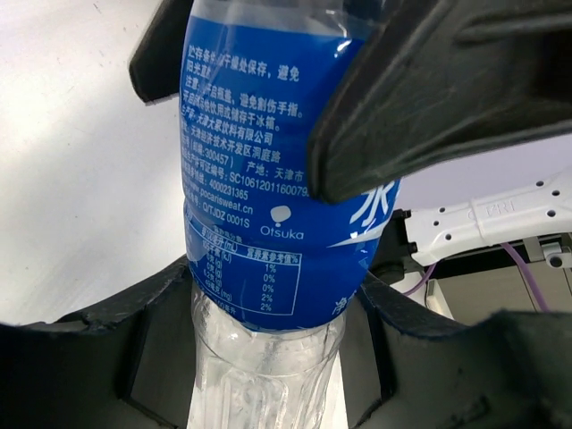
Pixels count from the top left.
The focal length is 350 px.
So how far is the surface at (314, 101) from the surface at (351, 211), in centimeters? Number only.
2.6

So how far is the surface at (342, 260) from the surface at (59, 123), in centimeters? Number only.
29.2

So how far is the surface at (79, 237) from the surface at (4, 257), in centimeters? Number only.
4.9

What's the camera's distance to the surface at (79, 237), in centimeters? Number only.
27.0

